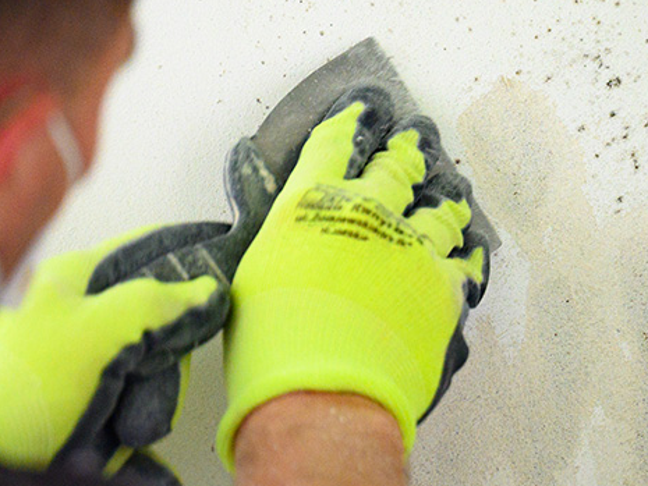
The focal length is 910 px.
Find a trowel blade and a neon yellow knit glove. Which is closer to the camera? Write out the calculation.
Trowel blade: pixel (322, 96), depth ≈ 51.4 cm
Neon yellow knit glove: pixel (357, 275), depth ≈ 41.3 cm
Comparison: 41.3 < 51.4
Answer: neon yellow knit glove
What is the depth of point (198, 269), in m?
0.425
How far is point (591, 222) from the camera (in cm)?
50.1
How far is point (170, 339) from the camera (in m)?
0.393
